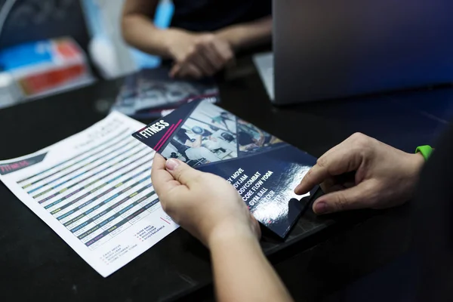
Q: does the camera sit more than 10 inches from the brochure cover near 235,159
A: yep
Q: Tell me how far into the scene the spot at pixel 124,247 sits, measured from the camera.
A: 20.9 inches
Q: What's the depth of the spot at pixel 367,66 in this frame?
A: 28.2 inches
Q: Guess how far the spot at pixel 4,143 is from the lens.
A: 27.9 inches
